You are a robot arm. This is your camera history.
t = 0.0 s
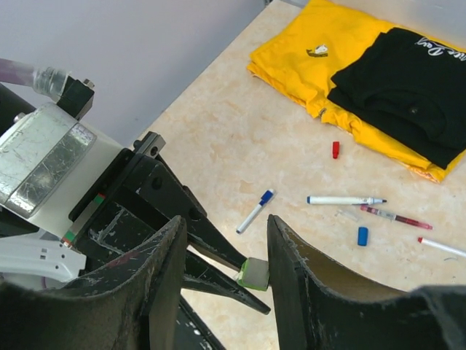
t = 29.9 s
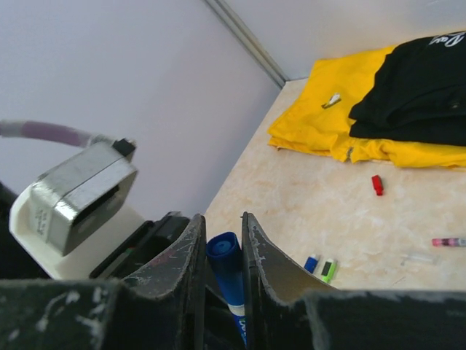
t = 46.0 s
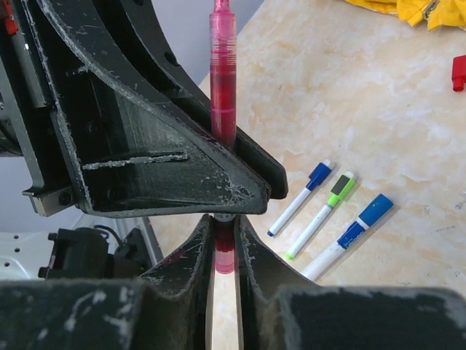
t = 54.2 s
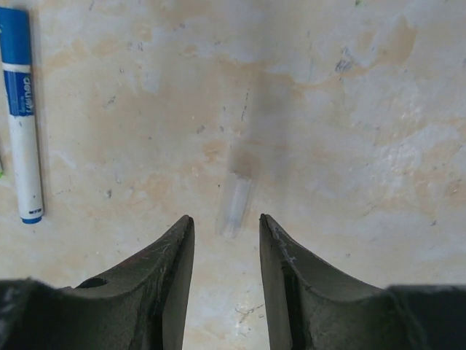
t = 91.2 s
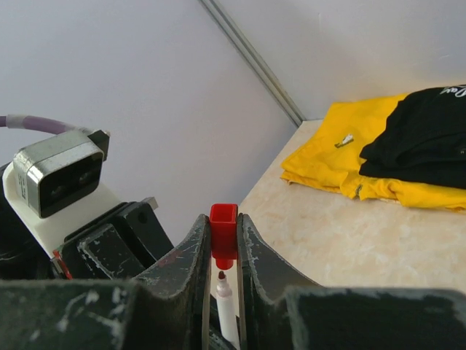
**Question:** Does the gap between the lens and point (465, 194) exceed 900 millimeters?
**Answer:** No.

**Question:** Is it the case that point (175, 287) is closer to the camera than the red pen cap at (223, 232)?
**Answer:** Yes.

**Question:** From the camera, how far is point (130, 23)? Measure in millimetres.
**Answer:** 744

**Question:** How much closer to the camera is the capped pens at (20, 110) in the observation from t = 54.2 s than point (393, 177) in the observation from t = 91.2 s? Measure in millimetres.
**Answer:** 310

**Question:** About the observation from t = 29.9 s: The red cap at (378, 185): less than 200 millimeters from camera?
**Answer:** No.

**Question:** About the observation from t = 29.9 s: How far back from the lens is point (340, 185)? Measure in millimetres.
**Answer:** 557

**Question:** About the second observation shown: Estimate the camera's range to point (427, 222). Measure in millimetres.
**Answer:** 416

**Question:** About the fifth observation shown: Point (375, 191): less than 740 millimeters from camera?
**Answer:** Yes.

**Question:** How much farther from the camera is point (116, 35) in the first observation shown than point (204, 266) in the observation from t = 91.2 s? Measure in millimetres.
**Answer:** 600

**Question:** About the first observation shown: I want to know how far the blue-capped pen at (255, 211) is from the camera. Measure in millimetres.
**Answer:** 625

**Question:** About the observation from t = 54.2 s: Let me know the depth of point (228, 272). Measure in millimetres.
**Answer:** 218

